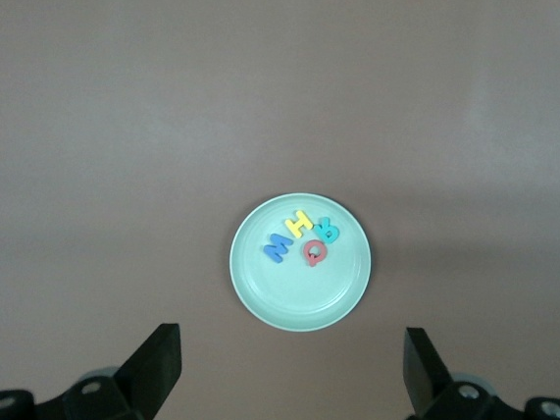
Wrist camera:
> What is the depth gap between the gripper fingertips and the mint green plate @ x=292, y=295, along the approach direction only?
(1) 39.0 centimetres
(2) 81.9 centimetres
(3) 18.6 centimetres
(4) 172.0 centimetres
1
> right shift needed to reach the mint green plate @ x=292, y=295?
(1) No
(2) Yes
1
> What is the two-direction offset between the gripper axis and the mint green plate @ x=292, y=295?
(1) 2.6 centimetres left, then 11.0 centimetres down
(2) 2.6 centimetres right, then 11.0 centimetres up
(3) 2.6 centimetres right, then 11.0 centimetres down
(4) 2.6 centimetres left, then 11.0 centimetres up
1
